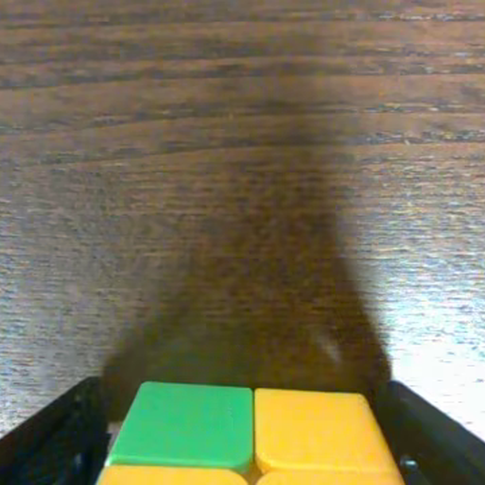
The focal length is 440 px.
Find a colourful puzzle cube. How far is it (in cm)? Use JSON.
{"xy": [187, 425], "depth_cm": 7.8}
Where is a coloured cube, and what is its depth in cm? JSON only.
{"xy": [319, 435], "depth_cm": 7.7}
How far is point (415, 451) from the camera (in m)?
0.076
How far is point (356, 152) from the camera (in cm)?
8.5
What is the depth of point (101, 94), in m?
0.082
